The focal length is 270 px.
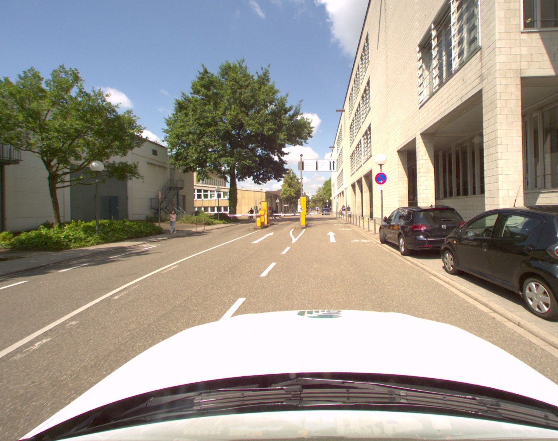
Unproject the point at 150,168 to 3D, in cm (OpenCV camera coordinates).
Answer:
(-1304, -543, 3028)

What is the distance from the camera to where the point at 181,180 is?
36110 millimetres

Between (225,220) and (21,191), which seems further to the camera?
(225,220)

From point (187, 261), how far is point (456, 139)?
13758 millimetres

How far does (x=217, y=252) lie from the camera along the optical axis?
998 cm

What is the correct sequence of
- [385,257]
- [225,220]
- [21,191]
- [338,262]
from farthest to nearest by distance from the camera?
[225,220]
[21,191]
[385,257]
[338,262]

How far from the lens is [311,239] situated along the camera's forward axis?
1311 centimetres

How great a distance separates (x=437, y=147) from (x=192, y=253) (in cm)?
1398

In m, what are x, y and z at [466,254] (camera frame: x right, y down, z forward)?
(3.63, 0.66, 4.82)

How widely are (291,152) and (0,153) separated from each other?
73.3 feet

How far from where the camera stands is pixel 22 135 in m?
13.4

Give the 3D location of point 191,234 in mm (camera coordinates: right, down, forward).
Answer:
(-5627, 883, 19104)

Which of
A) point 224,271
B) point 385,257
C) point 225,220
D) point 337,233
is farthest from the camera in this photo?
point 225,220

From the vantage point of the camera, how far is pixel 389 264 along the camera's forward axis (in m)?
6.89

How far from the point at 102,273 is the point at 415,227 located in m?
8.25

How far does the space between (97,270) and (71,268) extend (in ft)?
3.79

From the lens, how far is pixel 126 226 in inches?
670

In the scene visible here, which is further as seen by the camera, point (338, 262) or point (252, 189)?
point (252, 189)

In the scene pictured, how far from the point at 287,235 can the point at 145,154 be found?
68.7 feet

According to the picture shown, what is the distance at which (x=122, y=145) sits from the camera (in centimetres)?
1535

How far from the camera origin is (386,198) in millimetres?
18494

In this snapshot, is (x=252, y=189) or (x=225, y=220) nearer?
(x=225, y=220)

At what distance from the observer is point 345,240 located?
39.8ft
